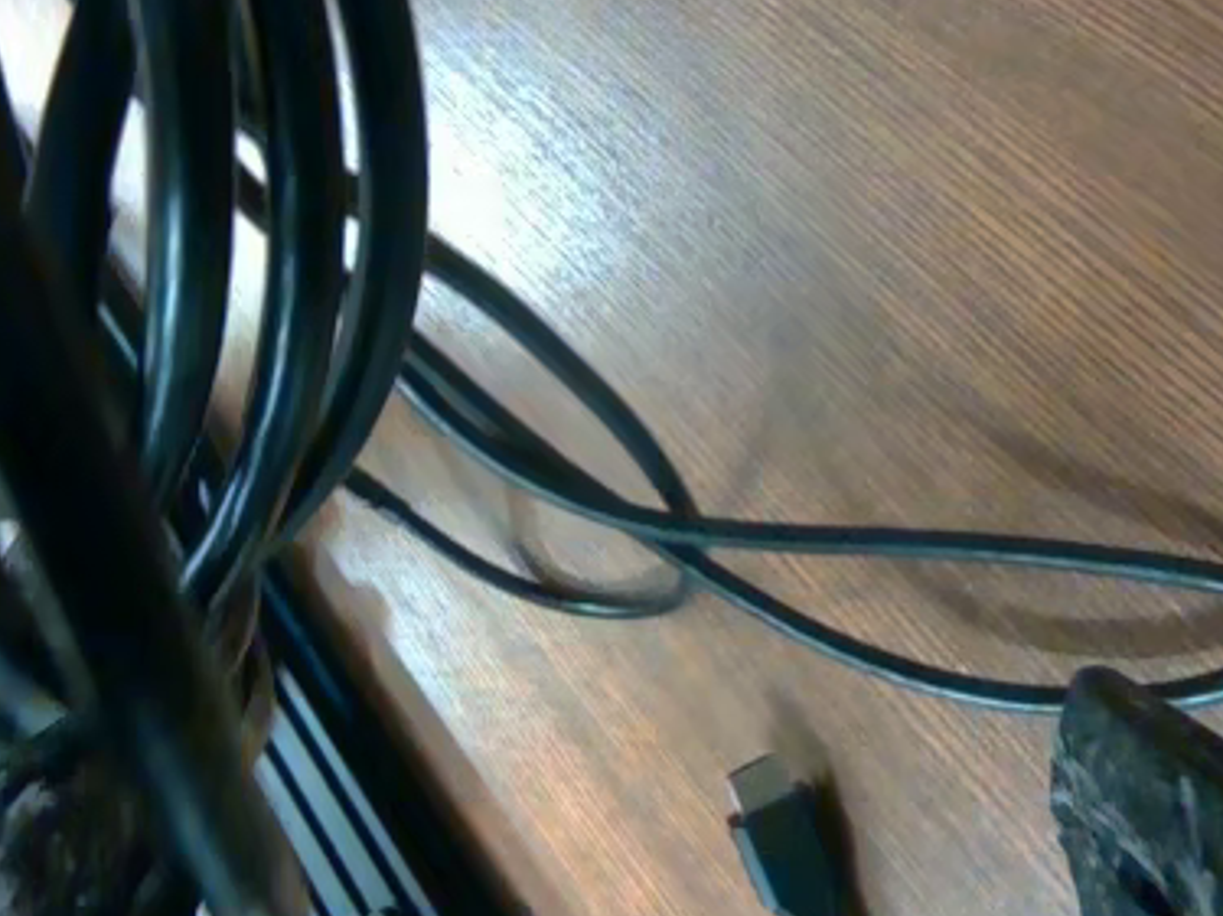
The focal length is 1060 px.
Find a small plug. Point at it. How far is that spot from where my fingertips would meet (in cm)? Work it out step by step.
Where the fingertips would meet: pixel (647, 729), depth ≈ 9.5 cm
Small plug: pixel (784, 849), depth ≈ 24.4 cm
Forward = object depth - fingertip depth = 24.4 - 9.5 = 14.9 cm
Right of the fingertips ≈ 3.1 cm
Down from the fingertips ≈ 8.3 cm
Distance = √(forward² + right² + down²) = √(14.9² + 3.1² + 8.3²) = 17.3 cm
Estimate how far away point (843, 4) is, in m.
0.239
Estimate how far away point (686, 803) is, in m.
0.277
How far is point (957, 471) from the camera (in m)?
0.228
